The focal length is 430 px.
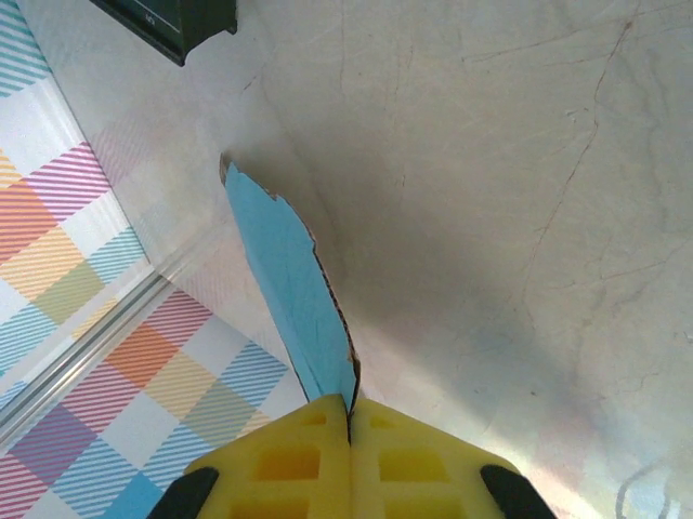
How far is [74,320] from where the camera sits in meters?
0.666

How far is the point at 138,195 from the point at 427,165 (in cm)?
41.9

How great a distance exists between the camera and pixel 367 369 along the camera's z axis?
1.627 feet

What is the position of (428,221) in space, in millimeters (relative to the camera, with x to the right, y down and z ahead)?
(53, -24, 258)

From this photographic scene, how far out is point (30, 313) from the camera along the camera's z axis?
1.905ft

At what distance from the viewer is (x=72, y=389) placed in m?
0.689

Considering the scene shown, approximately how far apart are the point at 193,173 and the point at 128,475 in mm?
512

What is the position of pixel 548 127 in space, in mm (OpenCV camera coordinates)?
(86, -56, 176)

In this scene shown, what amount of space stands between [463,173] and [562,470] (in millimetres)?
331

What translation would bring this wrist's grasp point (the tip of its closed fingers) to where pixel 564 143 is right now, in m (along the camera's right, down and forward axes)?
(0.092, -0.085, 0.084)

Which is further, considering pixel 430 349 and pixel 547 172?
pixel 430 349

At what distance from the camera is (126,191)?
543 mm

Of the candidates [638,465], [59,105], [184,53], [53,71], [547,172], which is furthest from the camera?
[59,105]

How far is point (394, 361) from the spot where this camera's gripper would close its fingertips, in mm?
354

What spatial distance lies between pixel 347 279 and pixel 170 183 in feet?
0.717

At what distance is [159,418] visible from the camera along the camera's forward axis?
2.250 feet

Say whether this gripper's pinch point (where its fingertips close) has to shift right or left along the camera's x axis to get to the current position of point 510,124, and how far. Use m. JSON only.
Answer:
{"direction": "right", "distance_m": 0.072}

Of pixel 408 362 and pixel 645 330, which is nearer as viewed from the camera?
pixel 645 330

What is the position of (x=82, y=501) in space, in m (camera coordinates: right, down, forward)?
(-0.379, 0.353, 0.618)

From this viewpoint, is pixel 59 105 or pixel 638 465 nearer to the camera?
pixel 638 465

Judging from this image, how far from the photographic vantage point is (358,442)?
0.071 metres

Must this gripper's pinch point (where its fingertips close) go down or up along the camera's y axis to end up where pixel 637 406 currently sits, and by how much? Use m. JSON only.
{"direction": "down", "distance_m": 0.058}

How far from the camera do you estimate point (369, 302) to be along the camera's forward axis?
1.230 ft

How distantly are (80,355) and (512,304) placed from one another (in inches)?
27.67

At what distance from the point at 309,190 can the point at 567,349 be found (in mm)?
202

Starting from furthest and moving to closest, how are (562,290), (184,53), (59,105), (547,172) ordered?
(59,105) > (562,290) > (184,53) > (547,172)

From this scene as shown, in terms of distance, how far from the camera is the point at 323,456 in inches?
2.70
